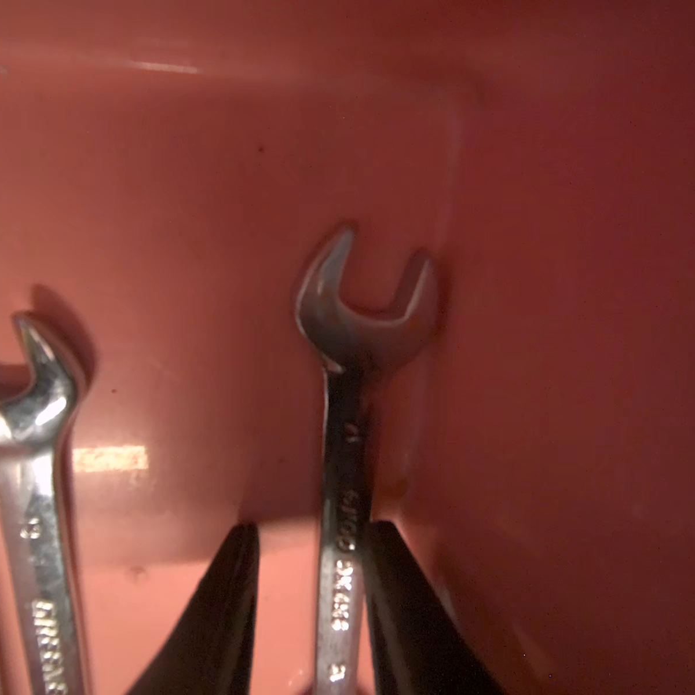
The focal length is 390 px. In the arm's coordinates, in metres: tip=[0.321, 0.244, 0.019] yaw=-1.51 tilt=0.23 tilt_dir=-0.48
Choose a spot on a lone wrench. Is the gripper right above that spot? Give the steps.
Lone wrench: pixel (337, 456)
Spot straight below the gripper: (314, 562)
Offset right in the picture ≈ 0.006 m
Offset up in the picture ≈ 0.026 m
Picture right, in the arm's axes = (cos(yaw), sin(yaw)) = (cos(-1.51), sin(-1.51)) = (0.061, -0.998)
Picture up, in the arm's axes = (-sin(yaw), cos(yaw)) = (0.998, 0.061)
Move = offset right × picture right + offset up × picture up = 0.006 × (0.061, -0.998) + 0.026 × (0.998, 0.061) = (0.026, -0.004) m
Target = tip + move = (0.321, 0.244) + (0.026, -0.004) = (0.347, 0.240) m
Distance to move = √(0.026² + (-0.004)²) = 0.026 m
Lined up (within 0.02 m)? 0.026 ≥ 0.02, so no
